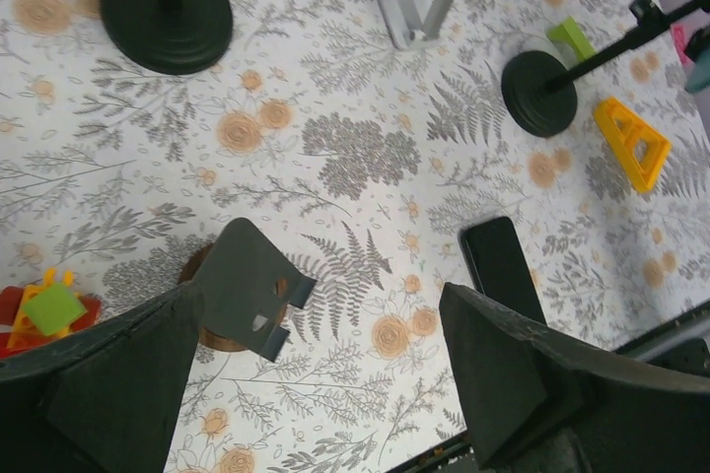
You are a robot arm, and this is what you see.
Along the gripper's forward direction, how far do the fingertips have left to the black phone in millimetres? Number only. 214
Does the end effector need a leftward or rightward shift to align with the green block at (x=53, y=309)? left
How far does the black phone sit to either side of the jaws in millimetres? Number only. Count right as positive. 178
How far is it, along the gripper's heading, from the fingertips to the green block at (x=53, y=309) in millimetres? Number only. 55
